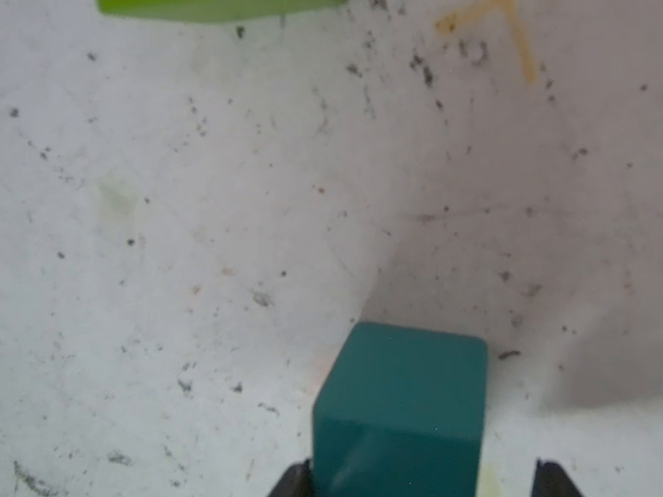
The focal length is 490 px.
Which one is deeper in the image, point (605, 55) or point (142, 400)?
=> point (142, 400)
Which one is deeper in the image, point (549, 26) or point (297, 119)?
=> point (297, 119)
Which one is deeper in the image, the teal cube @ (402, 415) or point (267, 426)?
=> point (267, 426)
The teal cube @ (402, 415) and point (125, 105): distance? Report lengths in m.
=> 0.084
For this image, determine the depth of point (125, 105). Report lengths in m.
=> 0.113
